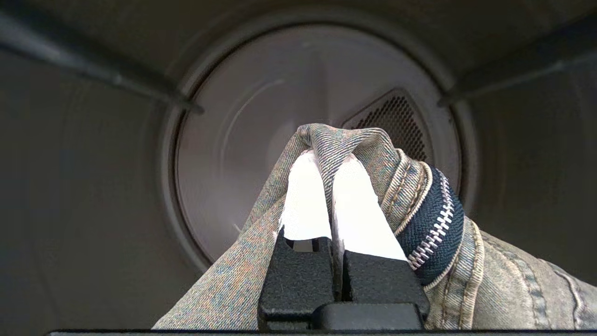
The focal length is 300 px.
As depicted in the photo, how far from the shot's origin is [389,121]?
0.649 meters

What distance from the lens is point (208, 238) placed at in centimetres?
63.7

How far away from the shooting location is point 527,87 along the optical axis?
1.633 feet

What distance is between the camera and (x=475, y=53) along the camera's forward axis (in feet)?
1.717

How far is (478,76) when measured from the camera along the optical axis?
0.543 m

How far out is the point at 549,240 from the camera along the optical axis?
512 mm

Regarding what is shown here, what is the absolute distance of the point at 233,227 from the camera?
0.644 m

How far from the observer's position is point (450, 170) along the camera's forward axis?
0.624m

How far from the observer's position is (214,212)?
64.3cm
